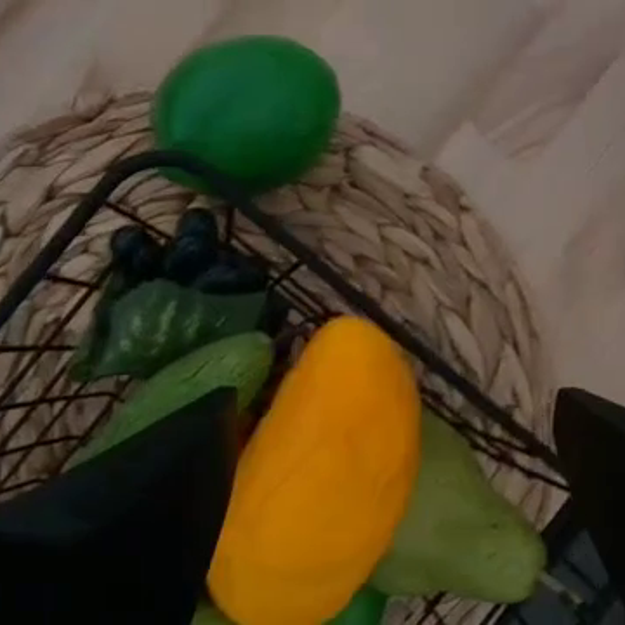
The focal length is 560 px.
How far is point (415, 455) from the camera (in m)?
0.184
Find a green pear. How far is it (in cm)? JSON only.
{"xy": [466, 552], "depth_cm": 20.5}
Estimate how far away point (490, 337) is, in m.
0.317
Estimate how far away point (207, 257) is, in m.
0.209
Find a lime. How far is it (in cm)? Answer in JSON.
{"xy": [247, 105], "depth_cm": 23.3}
